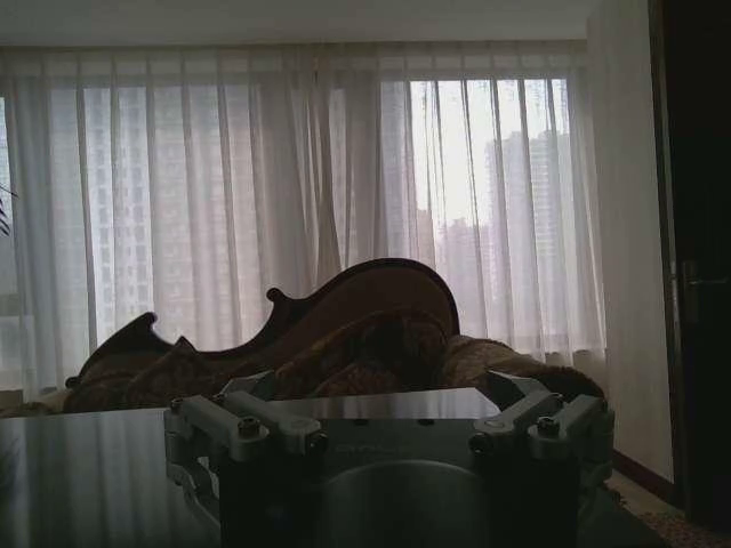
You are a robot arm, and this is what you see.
Question: What's the additional depth of the spot at pixel [187, 254] compared with the spot at pixel [649, 323]?
[1] 0.32 metres
[2] 0.63 metres
Answer: 2

Question: How far is the spot at pixel [233, 216] from me, looking through this camera?
[1] 1.54 metres
[2] 2.48 metres
[3] 0.95 metres
Answer: 2

Question: Taking depth into account, what's the distance between the spot at pixel [292, 203] and the spot at pixel [187, 254]?
[1] 0.65 metres
[2] 1.02 metres
Answer: 1

Question: Could you estimate how far the spot at pixel [118, 251] is from the camera?
[1] 2.43 metres
[2] 1.43 metres
Answer: 1

Question: Could you estimate how far the spot at pixel [292, 203] is from the camera?
[1] 2.51 metres
[2] 5.24 metres
Answer: 1

Question: camera to the spot at pixel [224, 139] distance pls
[1] 2.48 metres
[2] 4.93 metres
Answer: 1

